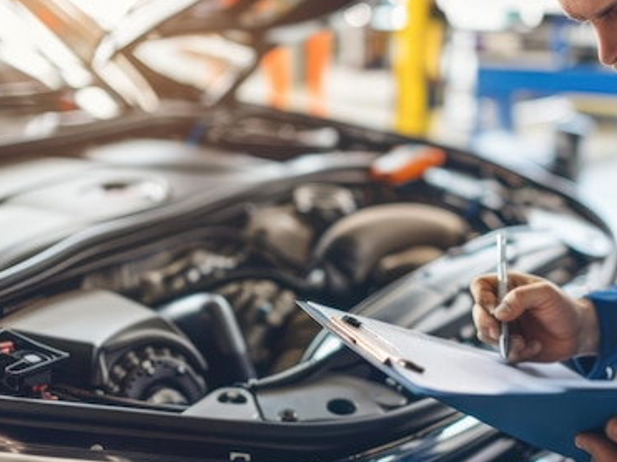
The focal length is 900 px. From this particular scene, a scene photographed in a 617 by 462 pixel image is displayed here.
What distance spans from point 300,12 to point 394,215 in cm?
81

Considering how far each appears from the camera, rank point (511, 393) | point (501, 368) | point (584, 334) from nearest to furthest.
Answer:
1. point (511, 393)
2. point (501, 368)
3. point (584, 334)

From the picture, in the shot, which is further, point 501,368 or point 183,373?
point 183,373

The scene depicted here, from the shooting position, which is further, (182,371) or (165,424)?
(182,371)

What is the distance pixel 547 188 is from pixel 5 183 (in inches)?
52.1

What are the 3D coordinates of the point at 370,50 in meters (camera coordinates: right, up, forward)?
(0.85, 2.49, 12.28)

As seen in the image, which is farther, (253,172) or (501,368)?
(253,172)

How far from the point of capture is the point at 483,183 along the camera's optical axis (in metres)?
2.41

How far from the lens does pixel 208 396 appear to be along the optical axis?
131cm

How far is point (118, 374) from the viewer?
1.38 metres

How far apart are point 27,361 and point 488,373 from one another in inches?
23.3

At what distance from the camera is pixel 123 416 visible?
110 cm

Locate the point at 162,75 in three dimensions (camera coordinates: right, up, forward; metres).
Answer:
(-0.45, 0.48, 2.79)

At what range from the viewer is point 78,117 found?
2.33 meters

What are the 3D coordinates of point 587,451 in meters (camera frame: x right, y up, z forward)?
(0.29, -0.23, 0.90)

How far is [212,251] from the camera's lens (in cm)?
189

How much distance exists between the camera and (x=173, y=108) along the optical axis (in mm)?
2601

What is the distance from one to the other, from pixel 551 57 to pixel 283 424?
6.81 meters

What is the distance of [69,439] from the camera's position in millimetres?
1099

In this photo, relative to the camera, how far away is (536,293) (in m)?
1.17

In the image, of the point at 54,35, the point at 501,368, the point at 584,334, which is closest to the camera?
the point at 501,368

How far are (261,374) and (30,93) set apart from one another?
1.01 meters

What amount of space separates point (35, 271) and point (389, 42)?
1136 centimetres
